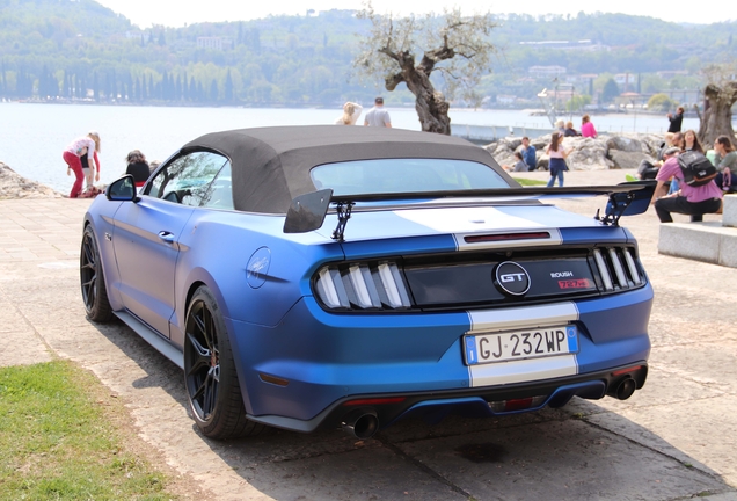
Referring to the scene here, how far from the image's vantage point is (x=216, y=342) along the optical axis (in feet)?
13.1

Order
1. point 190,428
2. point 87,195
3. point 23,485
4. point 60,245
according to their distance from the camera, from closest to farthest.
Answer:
point 23,485 → point 190,428 → point 60,245 → point 87,195

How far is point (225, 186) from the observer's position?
4621mm

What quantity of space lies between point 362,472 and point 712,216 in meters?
10.4

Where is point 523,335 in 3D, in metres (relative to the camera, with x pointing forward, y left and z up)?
(3.59, -0.62, -0.34)

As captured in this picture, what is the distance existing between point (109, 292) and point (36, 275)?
2.96 meters

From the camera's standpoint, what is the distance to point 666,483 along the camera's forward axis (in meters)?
3.68

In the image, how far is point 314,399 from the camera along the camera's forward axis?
3.42 meters

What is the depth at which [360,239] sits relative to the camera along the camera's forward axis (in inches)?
136

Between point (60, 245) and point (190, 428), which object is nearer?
point (190, 428)

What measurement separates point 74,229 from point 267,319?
33.3 ft

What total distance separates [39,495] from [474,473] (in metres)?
1.73

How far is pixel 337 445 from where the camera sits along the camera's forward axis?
4094 mm

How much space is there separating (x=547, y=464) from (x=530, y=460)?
0.26 feet

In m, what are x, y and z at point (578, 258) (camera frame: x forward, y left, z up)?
(3.84, -0.90, -0.03)

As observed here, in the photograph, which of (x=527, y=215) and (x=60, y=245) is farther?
(x=60, y=245)

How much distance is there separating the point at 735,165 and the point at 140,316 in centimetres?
1050

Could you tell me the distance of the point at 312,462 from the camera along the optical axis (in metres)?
3.88

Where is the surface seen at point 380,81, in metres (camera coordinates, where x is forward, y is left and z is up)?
(36.69, -0.50, 6.90)

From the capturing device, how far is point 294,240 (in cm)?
356

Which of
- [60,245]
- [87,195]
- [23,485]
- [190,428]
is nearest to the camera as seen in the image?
[23,485]

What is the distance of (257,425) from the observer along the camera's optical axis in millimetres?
3984

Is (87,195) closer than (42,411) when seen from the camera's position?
No
